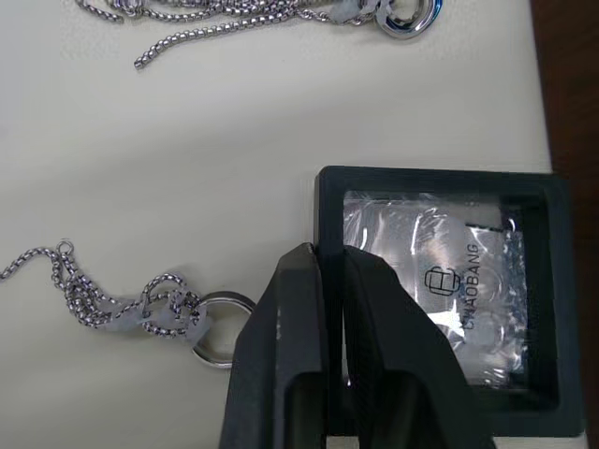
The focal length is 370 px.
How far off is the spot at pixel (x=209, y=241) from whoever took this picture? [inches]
I'd estimate 4.3 in.

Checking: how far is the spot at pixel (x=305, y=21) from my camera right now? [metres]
0.119 m, roughly.

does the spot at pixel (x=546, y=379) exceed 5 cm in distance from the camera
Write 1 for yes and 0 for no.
1

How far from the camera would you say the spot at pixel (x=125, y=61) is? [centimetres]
Depth: 11.4 cm.

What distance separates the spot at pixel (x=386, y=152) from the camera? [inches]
I'd say 4.6 in.

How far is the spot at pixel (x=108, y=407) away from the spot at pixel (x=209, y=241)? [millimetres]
I get 55 mm.

